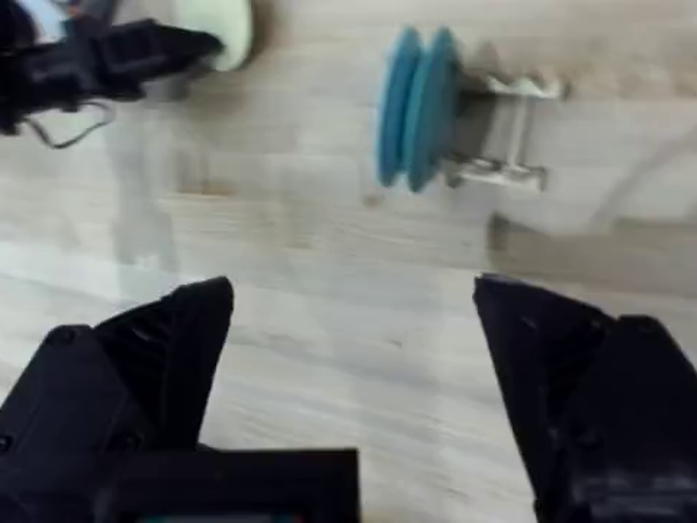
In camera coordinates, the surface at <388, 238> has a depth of 0.477 meters.
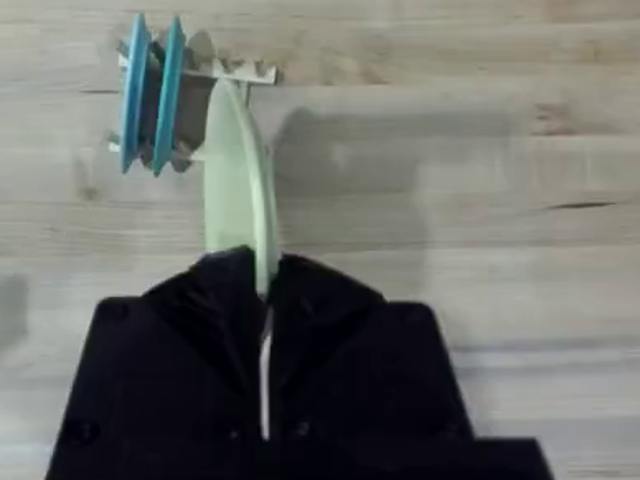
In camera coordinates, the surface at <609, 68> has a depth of 0.508 meters.
